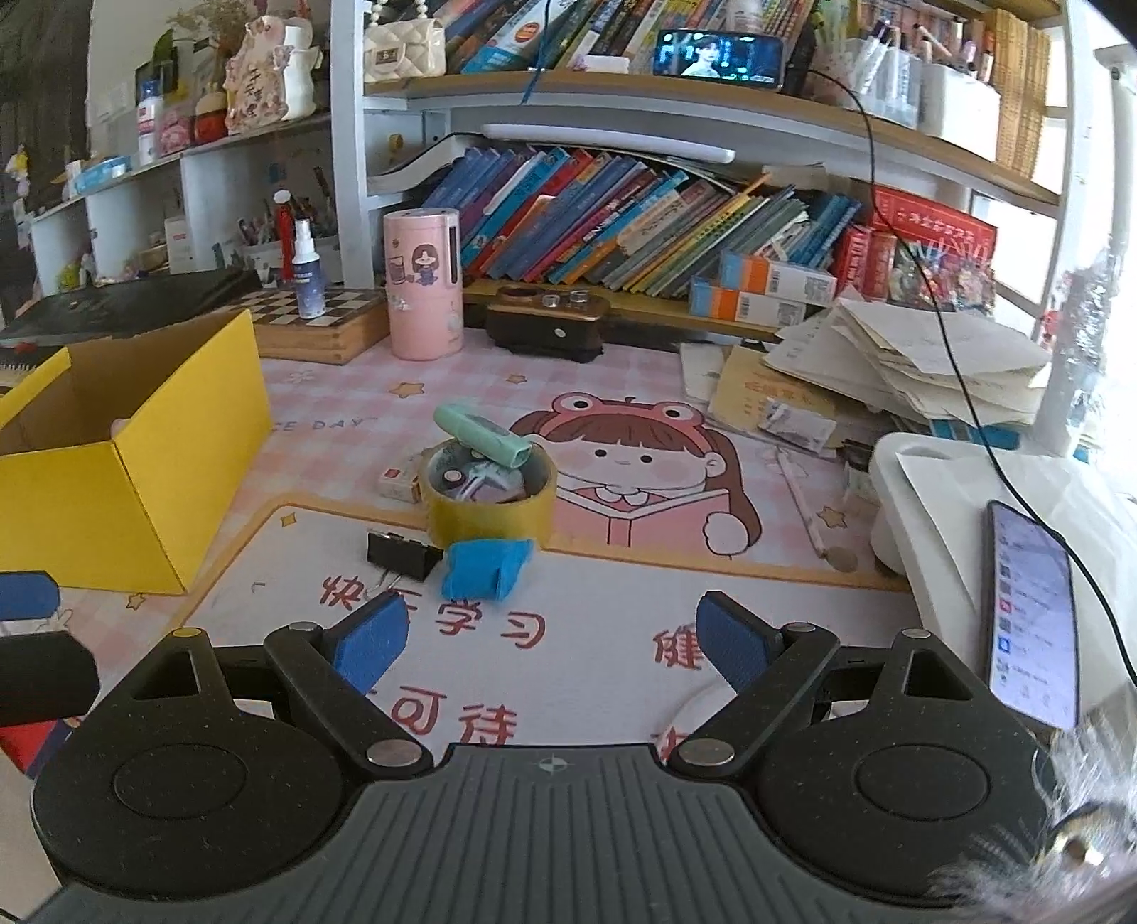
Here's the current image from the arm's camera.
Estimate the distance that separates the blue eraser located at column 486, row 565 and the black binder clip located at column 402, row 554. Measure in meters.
0.055 meters
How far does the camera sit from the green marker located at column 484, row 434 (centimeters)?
33.2 centimeters
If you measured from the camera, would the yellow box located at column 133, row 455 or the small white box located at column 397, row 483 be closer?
the yellow box
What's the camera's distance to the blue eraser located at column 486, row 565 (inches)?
11.3 inches
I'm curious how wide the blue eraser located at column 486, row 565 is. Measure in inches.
1.7 inches
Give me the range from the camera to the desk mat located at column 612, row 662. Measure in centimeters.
26.2 centimeters
